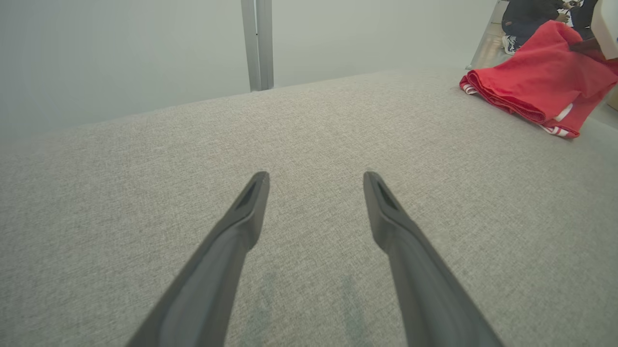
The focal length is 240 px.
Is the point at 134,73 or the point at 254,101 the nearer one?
the point at 254,101

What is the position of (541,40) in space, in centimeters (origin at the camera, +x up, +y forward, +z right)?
(19.7, 34.7, 36.6)

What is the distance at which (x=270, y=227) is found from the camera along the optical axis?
0.17 m

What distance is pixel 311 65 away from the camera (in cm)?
72.1

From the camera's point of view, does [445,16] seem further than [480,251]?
Yes

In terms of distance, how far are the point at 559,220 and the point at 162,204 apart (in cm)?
33.6

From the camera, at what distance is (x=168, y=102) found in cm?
56.6

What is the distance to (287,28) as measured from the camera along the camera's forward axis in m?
0.62

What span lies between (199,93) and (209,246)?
0.62m

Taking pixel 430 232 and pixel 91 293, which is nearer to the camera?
pixel 91 293

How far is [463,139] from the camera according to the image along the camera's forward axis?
278mm

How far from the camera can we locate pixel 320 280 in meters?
0.14

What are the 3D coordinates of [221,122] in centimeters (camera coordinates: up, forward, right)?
(5.1, 27.5, -10.2)

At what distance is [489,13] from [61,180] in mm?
1472

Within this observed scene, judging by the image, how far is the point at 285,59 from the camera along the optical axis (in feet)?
2.19

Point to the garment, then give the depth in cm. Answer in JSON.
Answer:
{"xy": [526, 86], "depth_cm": 34.8}

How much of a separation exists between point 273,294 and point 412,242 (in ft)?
0.32

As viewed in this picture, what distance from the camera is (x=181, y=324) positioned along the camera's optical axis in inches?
2.06
